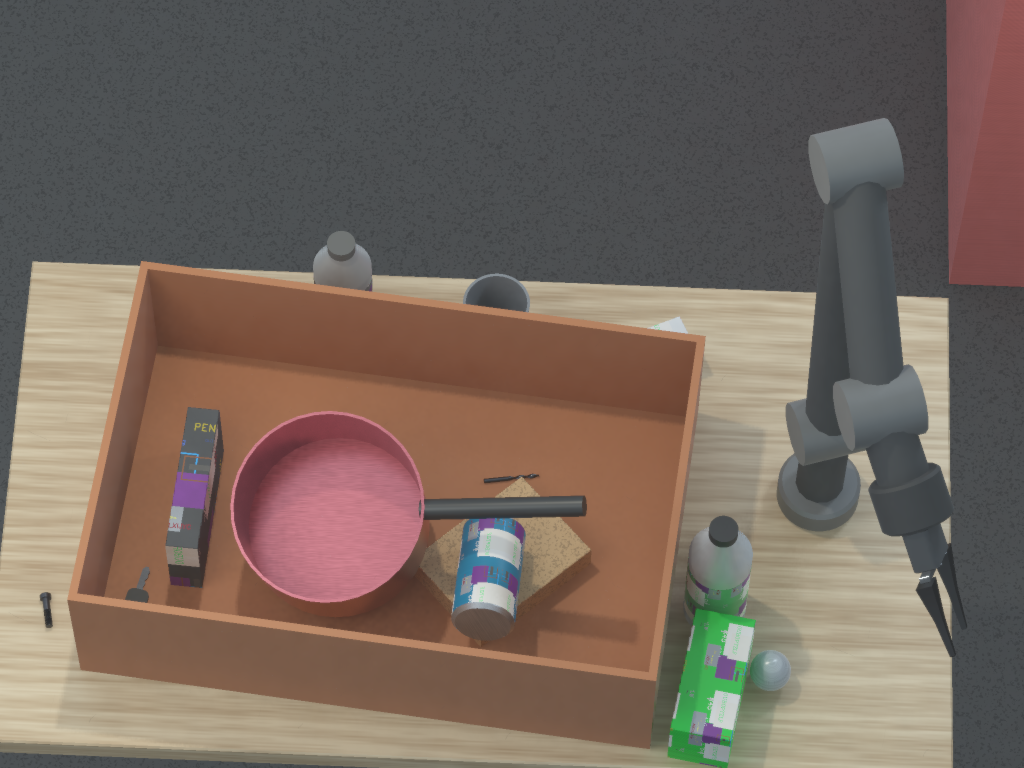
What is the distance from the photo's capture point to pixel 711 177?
569.6 centimetres

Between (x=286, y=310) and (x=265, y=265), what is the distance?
1.123 m

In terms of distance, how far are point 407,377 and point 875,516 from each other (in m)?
0.527

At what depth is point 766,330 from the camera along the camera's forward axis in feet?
15.221

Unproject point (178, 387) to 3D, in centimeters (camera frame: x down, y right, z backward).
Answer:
(0.4, -36.1, -459.5)

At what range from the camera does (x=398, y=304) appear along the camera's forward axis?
4461 millimetres

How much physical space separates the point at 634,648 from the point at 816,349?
410mm

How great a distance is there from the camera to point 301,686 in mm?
4391

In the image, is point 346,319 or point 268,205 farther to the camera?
point 268,205

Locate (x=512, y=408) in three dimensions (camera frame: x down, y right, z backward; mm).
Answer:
(26, 1, -4587)

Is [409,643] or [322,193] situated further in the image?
[322,193]

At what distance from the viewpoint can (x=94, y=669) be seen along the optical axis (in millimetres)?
4431

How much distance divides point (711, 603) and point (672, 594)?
0.323ft

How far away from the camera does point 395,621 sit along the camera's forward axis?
446.5 cm

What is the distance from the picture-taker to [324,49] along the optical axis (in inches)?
227.85

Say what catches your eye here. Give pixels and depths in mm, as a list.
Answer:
- box (194, 497): 4426 mm
- pot (347, 513): 4471 mm

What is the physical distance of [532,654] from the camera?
14.593 feet

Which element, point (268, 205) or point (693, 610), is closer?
point (693, 610)
